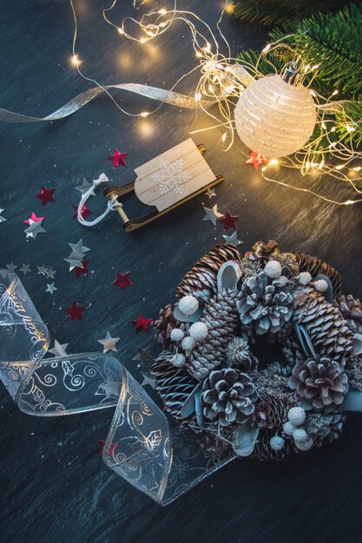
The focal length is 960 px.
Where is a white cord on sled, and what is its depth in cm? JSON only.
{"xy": [86, 197], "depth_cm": 96.8}
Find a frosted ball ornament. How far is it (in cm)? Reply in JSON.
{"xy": [275, 115], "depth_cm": 88.0}
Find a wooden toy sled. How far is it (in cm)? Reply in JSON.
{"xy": [167, 182], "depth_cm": 96.1}
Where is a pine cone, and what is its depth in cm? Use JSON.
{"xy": [216, 335], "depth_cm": 87.3}
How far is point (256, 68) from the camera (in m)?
0.959
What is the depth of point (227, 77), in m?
0.975
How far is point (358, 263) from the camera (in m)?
0.953
